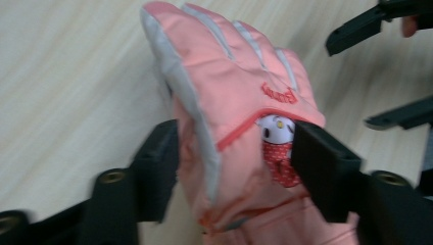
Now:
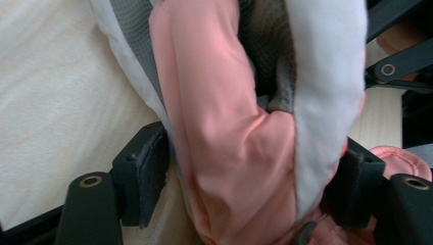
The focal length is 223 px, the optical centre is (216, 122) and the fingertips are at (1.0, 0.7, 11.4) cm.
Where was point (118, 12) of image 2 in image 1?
[161, 94]
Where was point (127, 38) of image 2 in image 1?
[165, 110]
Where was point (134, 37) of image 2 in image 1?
[168, 109]
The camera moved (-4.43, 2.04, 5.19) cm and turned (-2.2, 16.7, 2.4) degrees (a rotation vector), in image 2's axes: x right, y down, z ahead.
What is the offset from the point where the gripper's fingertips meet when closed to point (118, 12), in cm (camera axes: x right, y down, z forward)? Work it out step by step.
Same point in image 1: (161, 94)
Lens distortion: small
Corrected for the turn = (161, 94) rotated by (2.2, -16.7, -2.4) degrees = (82, 85)
Shift in y = 85 - 12 = 73 px
Pixels from centre = 85 - 122 = -37 px
Depth = (focal length * move down - pixels from centre * move ahead) / shift = (223 * 2.04 - (-37) * 5.19) / 73 = (454.92 - (-192.03)) / 73 = 646.95 / 73 = 8.9 cm
Right of the camera = (x - centre x) * depth / focal length = (118 - 216) * 8.9 / 223 = -3.9 cm
Down from the camera = (y - centre y) * depth / focal length = (12 - 122) * 8.9 / 223 = -4.4 cm
Offset = (right, down, depth) - fingertips = (-3.9, -4.4, 8.9) - (1.0, 0.7, 11.4) = (-4.9, -5.1, -2.5) cm
Between the fingers? no
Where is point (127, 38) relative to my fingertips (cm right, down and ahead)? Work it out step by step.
Same point in image 1: (165, 110)
Lens distortion: small
Corrected for the turn = (165, 110) rotated by (2.2, -16.7, -2.4) degrees = (88, 103)
Shift in y = 103 - 38 = 65 px
Pixels from centre = 103 - 122 = -19 px
Depth = (focal length * move down - pixels from centre * move ahead) / shift = (223 * 2.04 - (-19) * 5.19) / 65 = (454.92 - (-98.61)) / 65 = 553.53 / 65 = 8.5 cm
Right of the camera = (x - centre x) * depth / focal length = (127 - 216) * 8.5 / 223 = -3.4 cm
Down from the camera = (y - centre y) * depth / focal length = (38 - 122) * 8.5 / 223 = -3.2 cm
Offset = (right, down, depth) - fingertips = (-3.4, -3.2, 8.5) - (1.0, 0.7, 11.4) = (-4.4, -3.9, -2.9) cm
Between the fingers? no
